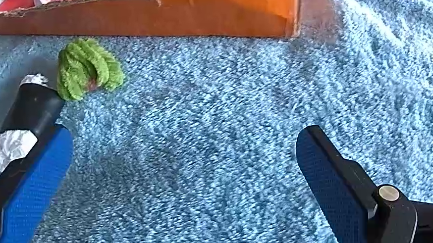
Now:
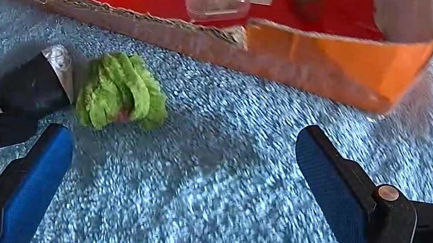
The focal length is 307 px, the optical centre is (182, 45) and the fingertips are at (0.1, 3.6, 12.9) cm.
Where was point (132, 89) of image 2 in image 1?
[93, 61]
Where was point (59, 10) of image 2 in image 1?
[33, 27]
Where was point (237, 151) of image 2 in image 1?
[179, 85]
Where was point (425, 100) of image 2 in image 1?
[330, 18]
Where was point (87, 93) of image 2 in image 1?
[62, 73]
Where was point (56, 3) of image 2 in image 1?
[31, 13]
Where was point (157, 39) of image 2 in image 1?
[106, 26]
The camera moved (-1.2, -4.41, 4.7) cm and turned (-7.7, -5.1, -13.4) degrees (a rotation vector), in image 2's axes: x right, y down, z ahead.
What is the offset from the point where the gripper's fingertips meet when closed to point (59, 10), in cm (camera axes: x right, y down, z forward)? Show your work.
Match in image 1: (33, 27)
Lens distortion: significant, but it mostly cancels in the depth
With the camera's turn undone = (33, 27) rotated by (7.7, 5.1, 13.4) degrees = (75, -44)
Shift in y = -44 - 10 = -54 px
Pixels from centre = -44 - 45 = -89 px
Depth = (focal length * move down - pixels from centre * move ahead) / shift = (307 * (-4.41) - (-89) * 4.7) / (-54) = (-1353.87 - (-418.3)) / (-54) = -935.57 / (-54) = 17.3 cm
Right of the camera ≈ -7.4 cm
Down from the camera ≈ -2.1 cm
Offset = (right, down, depth) - fingertips = (-7.4, -2.1, 17.3) - (0.1, 3.6, 12.9) = (-7.5, -5.7, 4.4) cm
Between the fingers? no
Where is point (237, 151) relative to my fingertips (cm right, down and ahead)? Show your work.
Match in image 1: (179, 85)
Lens distortion: small
With the camera's turn undone = (179, 85) rotated by (7.7, 5.1, 13.4) degrees = (202, 45)
Shift in y = 45 - 151 = -106 px
Pixels from centre = 45 - 45 = 0 px
Depth = (focal length * move down - pixels from centre * move ahead) / shift = (307 * (-4.41) - 0 * 4.7) / (-106) = (-1353.87 - 0) / (-106) = -1353.87 / (-106) = 12.8 cm
Right of the camera ≈ 2.4 cm
Down from the camera ≈ 4.7 cm
Offset = (right, down, depth) - fingertips = (2.4, 4.7, 12.8) - (0.1, 3.6, 12.9) = (2.3, 1.1, -0.1) cm
Between the fingers? maybe
